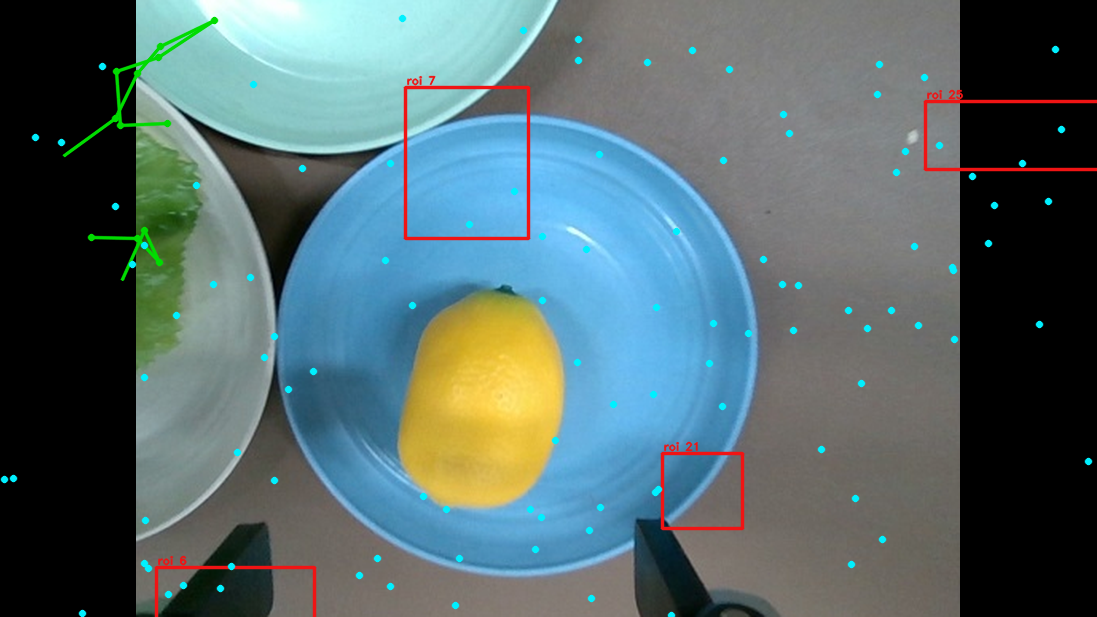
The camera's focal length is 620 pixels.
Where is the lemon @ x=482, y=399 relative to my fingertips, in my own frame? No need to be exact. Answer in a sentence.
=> 1 cm to the right, 2 cm up and 5 cm forward to get there.
